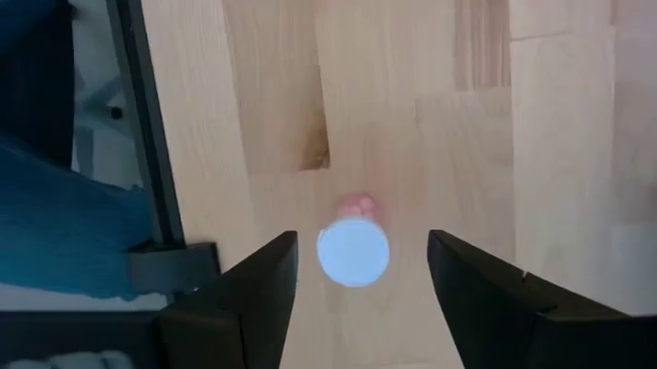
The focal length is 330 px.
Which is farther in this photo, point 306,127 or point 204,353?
point 306,127

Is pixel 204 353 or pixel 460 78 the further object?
pixel 460 78

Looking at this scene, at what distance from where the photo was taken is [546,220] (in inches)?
6.74

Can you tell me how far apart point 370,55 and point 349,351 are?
0.543 ft

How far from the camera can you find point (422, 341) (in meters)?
0.19

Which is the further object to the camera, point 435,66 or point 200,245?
point 200,245

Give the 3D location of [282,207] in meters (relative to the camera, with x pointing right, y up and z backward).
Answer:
(-0.026, -0.012, -0.185)

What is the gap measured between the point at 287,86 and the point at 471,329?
14.0cm

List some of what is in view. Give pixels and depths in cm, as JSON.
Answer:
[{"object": "small pink bottle", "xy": [354, 251], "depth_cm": 12.3}]

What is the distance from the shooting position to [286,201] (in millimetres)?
185

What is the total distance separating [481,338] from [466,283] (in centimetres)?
1.2

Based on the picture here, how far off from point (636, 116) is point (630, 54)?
2.9 cm

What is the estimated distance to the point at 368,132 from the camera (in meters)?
0.17

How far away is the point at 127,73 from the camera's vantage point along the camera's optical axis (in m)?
0.18

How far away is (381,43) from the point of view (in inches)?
6.52

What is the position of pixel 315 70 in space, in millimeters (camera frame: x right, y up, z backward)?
(-7, 60, -171)

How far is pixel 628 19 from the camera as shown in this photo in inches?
6.00

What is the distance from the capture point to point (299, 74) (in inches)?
6.79
